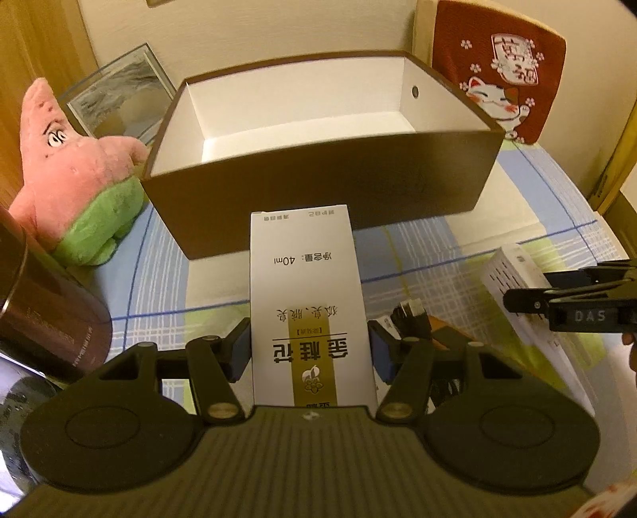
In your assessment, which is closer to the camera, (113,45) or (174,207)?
(174,207)

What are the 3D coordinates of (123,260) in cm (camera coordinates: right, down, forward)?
(-22.8, 0.9, 31.0)

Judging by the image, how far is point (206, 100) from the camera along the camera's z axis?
0.38m

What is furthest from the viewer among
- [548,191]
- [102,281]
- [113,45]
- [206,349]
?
[113,45]

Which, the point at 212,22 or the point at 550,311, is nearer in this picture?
the point at 550,311

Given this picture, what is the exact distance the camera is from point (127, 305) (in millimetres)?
275

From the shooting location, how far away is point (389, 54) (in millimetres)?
365

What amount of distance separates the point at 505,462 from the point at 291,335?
0.342ft

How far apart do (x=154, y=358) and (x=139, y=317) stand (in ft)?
0.75

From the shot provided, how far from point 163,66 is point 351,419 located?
2.073 ft

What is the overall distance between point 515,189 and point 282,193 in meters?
0.33

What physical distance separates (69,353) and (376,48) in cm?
69.8

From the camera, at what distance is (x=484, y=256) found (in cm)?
28.4

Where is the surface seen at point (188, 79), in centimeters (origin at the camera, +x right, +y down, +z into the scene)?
(-17.5, -25.0, 34.8)

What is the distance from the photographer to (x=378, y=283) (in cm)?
27.7

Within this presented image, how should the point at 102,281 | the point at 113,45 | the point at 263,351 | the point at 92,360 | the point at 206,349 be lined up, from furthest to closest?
the point at 113,45, the point at 102,281, the point at 92,360, the point at 263,351, the point at 206,349

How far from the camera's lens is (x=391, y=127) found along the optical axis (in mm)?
425

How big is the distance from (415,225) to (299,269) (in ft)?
0.70

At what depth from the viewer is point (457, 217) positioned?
0.32m

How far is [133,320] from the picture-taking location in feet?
0.87

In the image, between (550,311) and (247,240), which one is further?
(247,240)

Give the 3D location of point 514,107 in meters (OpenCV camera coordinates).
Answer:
(0.334, -0.238, 0.354)

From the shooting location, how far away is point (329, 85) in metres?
0.40
